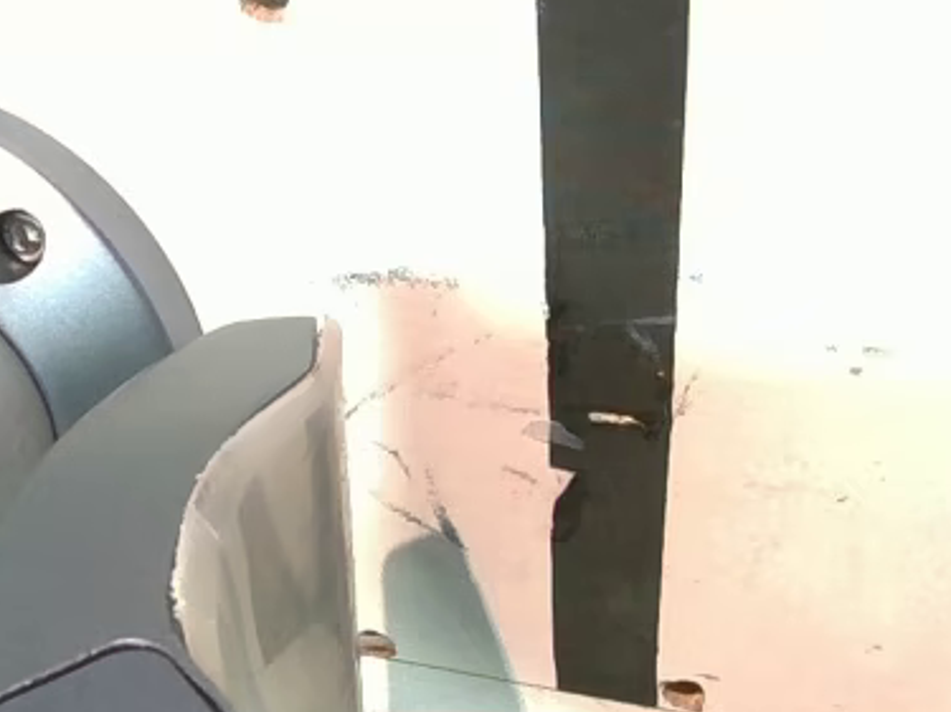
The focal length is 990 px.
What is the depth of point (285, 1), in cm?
14.9
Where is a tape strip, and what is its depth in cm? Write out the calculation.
Position in the image: (617, 269)
Endpoints: (547, 281), (676, 286)
Apparent size = √((676 − 547)² + (286 − 281)²) = 129 px
Physical size ≈ 2.0 cm
Distance from the camera = focal length × physical size / apparent size = 990 × 2.0 / 129 = 15.3 cm
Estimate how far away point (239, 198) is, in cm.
17.0
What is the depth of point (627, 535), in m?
0.180
